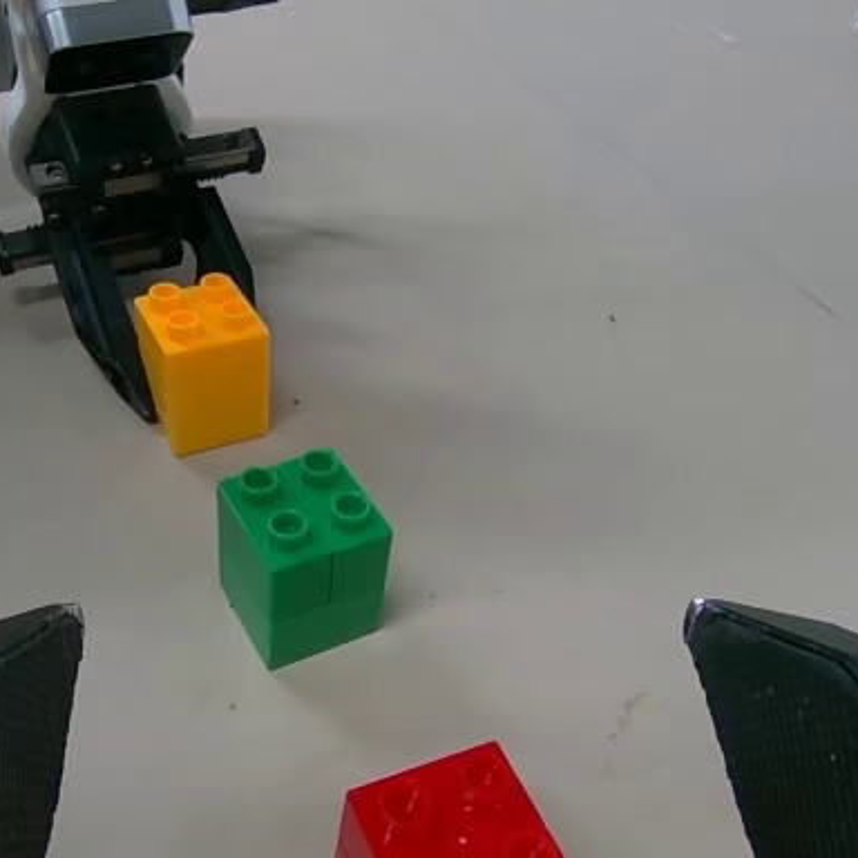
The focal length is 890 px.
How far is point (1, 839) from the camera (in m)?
0.075
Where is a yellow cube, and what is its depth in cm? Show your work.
Position in the image: (202, 334)
Endpoints: (191, 289), (230, 442)
Apparent span = sqrt((230 - 191)^2 + (442 - 289)^2) = 158 px
Real span: about 4.5 cm
Depth = focal length * real span / apparent span = 890 * 4.5 / 158 = 25.3 cm
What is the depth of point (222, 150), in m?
0.288
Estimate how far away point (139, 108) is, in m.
0.280
